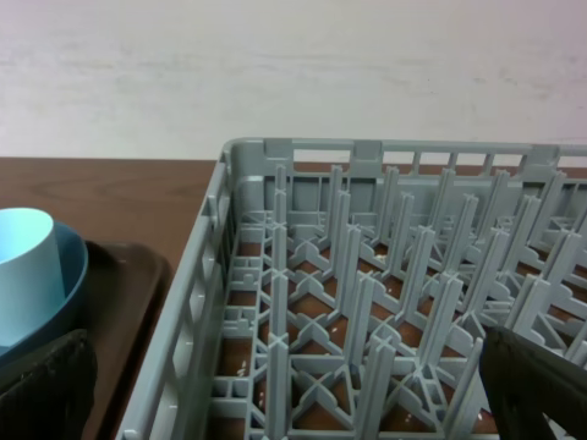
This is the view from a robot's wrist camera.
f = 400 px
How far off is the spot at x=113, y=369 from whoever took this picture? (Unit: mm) 279 millimetres
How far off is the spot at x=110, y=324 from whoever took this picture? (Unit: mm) 316 millimetres
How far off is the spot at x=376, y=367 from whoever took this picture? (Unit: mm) 206 millimetres
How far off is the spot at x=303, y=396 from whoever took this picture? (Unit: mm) 247 millimetres
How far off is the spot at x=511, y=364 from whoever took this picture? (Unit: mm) 84 millimetres
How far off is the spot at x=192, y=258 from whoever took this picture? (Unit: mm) 237 millimetres
